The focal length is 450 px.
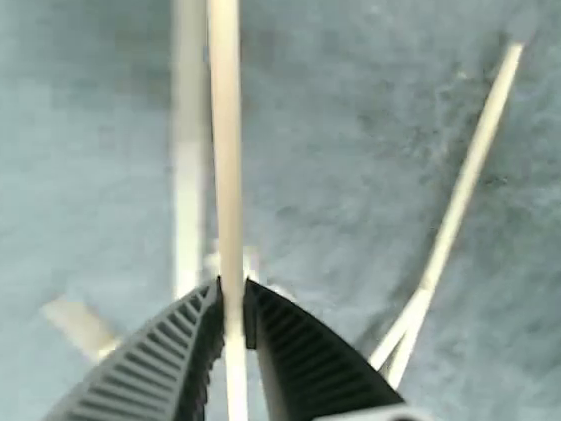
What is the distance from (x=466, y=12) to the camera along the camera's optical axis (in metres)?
0.16

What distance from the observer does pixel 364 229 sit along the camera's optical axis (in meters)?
0.19

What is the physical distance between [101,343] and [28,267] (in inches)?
1.94

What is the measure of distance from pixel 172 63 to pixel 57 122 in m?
0.05

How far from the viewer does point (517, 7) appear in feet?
0.53

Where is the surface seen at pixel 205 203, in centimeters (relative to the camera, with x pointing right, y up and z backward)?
(-3.2, 0.3, -19.2)

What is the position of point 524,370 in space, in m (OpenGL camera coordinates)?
(0.113, -0.074, -0.209)

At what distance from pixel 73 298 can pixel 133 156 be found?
77mm

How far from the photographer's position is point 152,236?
0.650 ft

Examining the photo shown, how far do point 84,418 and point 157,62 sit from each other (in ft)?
0.44

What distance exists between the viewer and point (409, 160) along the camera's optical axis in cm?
18.3

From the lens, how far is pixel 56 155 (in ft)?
0.62

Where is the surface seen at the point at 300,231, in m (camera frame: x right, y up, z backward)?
(0.009, -0.009, -0.195)

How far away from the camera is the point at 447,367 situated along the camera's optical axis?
211 mm

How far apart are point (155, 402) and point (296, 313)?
0.04m

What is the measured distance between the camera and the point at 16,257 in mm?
205

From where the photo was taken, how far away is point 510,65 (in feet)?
0.56

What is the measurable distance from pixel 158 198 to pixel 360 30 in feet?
0.34
